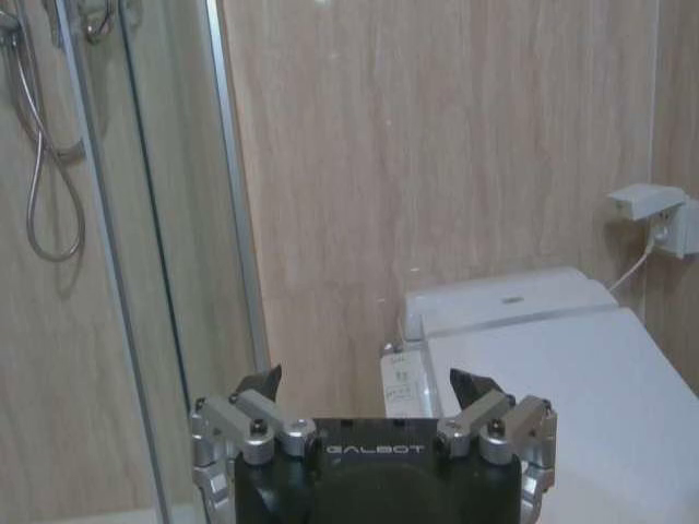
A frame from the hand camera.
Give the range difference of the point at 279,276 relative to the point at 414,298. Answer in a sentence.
The depth offset of the point at 279,276 relative to the point at 414,298 is 135 mm.
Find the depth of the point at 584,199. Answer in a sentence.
Along the camera's viewing axis, the point at 584,199 is 874 mm out.
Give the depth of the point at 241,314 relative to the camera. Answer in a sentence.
Measured from the camera, the point at 241,314 is 904 mm away.
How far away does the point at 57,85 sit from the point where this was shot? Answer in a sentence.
In camera coordinates, the point at 57,85 has a depth of 857 mm.
